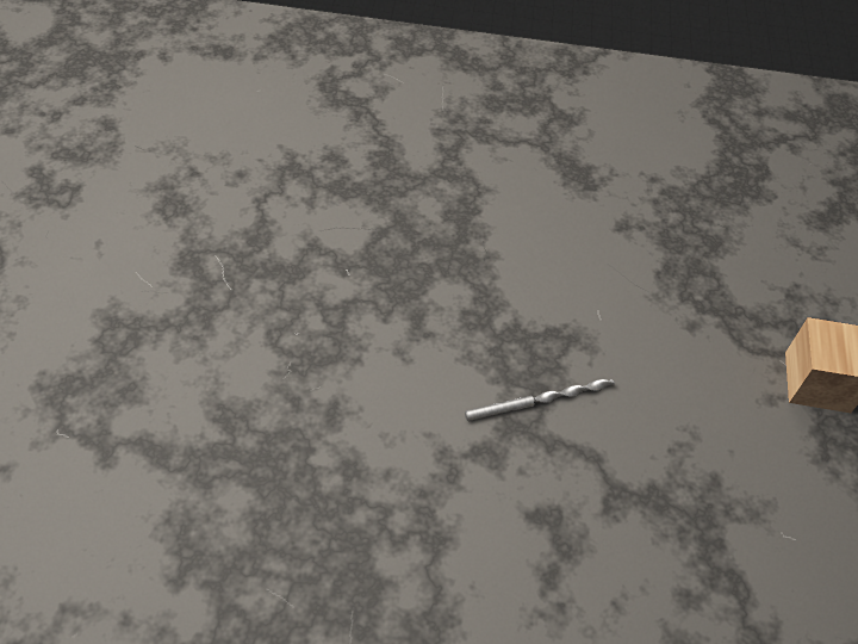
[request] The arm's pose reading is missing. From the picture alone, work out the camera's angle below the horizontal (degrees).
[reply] 54°.
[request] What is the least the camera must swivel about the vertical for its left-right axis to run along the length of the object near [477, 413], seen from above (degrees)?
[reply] 17°.
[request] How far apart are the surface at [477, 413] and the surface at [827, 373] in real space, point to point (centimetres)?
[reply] 13 centimeters.
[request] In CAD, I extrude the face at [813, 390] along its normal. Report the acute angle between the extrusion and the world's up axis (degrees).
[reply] 90°.
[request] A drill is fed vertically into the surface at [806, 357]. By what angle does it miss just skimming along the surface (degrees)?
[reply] 2°.
